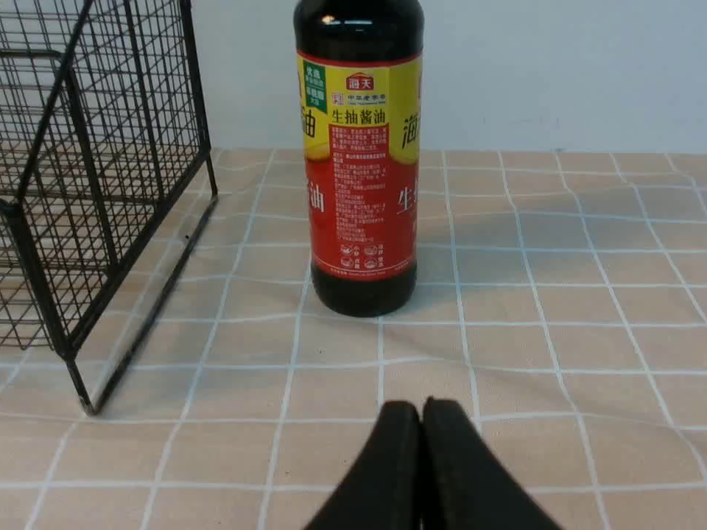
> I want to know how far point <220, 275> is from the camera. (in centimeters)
44.9 centimeters
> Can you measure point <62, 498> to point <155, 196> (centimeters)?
23.0 centimeters
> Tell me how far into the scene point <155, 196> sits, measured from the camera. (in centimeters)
48.2 centimeters
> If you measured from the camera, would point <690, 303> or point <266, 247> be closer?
point <690, 303>
